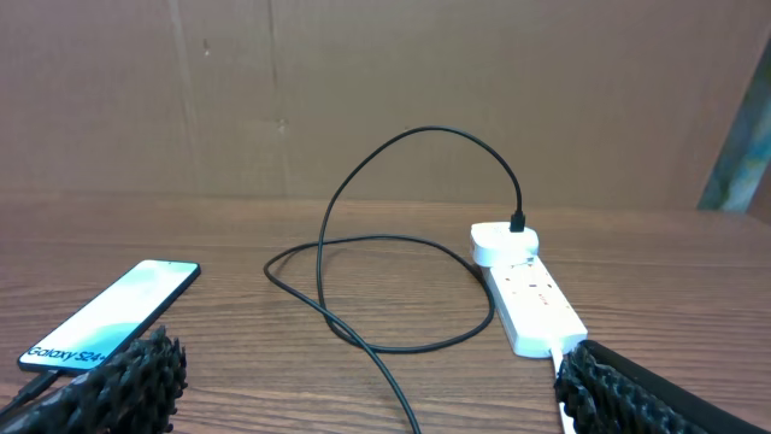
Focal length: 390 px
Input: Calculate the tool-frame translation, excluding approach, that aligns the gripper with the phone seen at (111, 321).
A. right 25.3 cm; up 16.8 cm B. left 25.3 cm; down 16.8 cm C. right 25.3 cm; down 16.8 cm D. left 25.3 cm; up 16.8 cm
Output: B.
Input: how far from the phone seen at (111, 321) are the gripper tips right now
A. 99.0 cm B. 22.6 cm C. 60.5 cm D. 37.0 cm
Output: D.
